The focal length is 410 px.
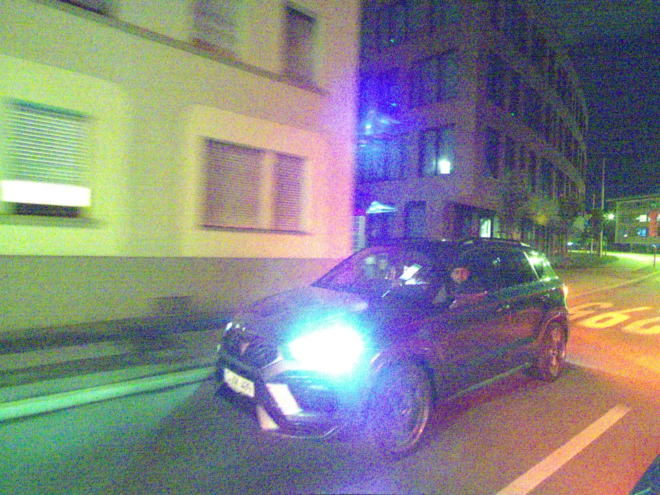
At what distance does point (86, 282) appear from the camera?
6574 millimetres

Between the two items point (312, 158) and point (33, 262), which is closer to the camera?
point (33, 262)

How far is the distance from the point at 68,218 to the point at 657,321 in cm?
1081

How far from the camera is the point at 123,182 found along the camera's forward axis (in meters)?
6.91

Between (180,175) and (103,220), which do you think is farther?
(180,175)

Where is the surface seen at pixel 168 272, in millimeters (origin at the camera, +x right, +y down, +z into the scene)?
(-2797, 416, 7294)

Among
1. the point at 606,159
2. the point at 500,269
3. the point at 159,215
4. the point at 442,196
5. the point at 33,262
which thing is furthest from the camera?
the point at 606,159

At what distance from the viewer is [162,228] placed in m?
7.29

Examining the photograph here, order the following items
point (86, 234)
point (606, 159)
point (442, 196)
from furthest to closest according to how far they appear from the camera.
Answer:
point (606, 159), point (442, 196), point (86, 234)

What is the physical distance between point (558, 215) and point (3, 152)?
35905 millimetres

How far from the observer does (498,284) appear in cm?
406

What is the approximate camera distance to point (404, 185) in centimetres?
2523

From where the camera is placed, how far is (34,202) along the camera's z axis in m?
6.49

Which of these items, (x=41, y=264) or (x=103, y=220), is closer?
(x=41, y=264)

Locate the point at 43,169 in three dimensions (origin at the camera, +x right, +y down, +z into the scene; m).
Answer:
(-4.34, -1.15, 6.45)

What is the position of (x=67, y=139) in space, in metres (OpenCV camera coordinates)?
(-4.09, -1.62, 6.60)

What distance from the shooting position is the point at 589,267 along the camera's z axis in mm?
22846

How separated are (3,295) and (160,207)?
2.45 m

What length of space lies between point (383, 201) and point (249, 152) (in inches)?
741

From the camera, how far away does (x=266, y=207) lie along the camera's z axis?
8.67 m

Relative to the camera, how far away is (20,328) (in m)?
6.10

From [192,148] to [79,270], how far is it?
2.69 m

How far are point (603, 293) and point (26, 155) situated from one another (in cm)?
1452
